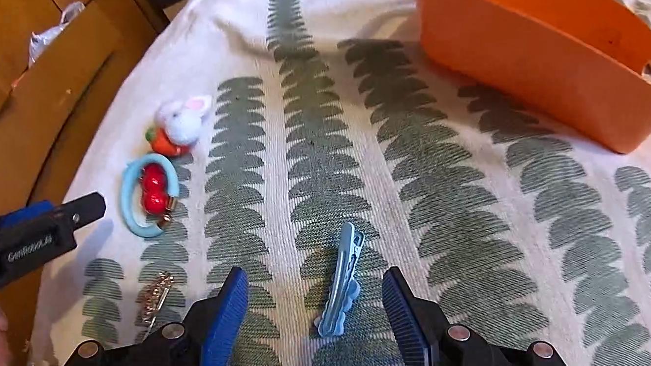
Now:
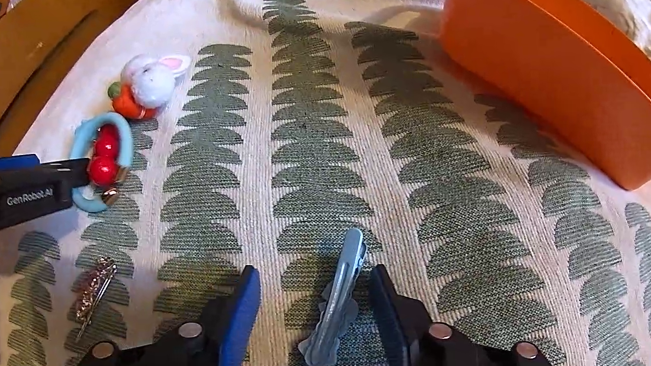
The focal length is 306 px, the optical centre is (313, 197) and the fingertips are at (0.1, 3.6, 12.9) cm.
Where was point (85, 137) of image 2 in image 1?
[133, 176]
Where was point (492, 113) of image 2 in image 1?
[474, 104]
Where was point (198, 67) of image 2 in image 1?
[219, 102]
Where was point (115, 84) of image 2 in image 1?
[150, 129]
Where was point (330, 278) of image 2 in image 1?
[336, 265]
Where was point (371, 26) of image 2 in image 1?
[360, 41]
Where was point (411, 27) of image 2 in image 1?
[397, 34]
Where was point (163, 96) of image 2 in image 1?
[193, 134]
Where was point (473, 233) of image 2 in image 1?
[455, 216]
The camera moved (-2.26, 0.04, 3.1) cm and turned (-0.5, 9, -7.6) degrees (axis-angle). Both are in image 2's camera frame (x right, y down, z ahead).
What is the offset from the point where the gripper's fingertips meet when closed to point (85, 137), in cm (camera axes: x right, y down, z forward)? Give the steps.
Same point in image 1: (133, 176)
Lens distortion: too large to triangulate
Estimated depth: about 15.7 cm
Right of the camera: about -15.0 cm
Down from the camera: about -3.9 cm
Offset = (right, down, depth) - fingertips = (-15.0, -3.9, 15.7) - (0.1, 3.6, 12.9) = (-15.1, -7.5, 2.8) cm
Would closing now pinch that exact spot? no
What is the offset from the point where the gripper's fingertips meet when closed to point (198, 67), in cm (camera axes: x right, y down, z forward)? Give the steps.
Same point in image 1: (219, 102)
Lens distortion: too large to triangulate
Estimated depth: about 21.0 cm
Right of the camera: about -9.0 cm
Down from the camera: about -10.1 cm
Offset = (right, down, depth) - fingertips = (-9.0, -10.1, 21.0) - (0.1, 3.6, 12.9) = (-9.1, -13.7, 8.1) cm
Would closing now pinch that exact spot? no
